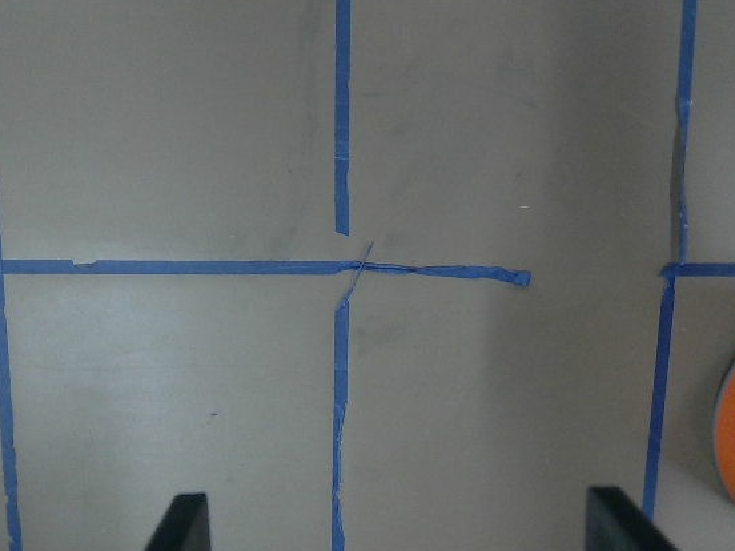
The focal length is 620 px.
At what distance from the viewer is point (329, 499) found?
0.456m

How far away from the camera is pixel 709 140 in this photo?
1.448 feet

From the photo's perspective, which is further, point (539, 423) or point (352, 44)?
point (539, 423)

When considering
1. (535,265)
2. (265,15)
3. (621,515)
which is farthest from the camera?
(535,265)

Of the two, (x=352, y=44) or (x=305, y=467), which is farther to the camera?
(x=305, y=467)

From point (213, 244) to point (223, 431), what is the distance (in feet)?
0.449

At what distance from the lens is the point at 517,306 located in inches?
17.60

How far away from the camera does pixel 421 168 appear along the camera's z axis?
43.3cm

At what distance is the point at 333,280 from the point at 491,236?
0.381 ft

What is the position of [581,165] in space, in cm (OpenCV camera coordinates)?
(14.9, -7.7, 43.9)

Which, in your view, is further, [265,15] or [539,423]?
[539,423]

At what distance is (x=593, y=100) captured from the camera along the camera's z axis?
1.424 feet

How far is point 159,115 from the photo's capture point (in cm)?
41.9

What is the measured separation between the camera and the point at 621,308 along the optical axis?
451 mm

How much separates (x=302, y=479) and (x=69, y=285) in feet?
0.715

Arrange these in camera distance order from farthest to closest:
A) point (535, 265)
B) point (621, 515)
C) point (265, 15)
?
point (535, 265)
point (265, 15)
point (621, 515)

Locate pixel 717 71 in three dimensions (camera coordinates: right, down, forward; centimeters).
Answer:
(24.2, -14.2, 43.6)

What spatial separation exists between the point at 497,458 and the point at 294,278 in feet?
0.656

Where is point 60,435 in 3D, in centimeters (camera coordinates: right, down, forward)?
(-22.3, 11.7, 43.9)

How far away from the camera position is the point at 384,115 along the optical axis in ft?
1.402

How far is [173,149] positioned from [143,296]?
105mm

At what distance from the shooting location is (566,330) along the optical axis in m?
0.451

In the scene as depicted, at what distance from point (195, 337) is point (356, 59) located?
0.735ft
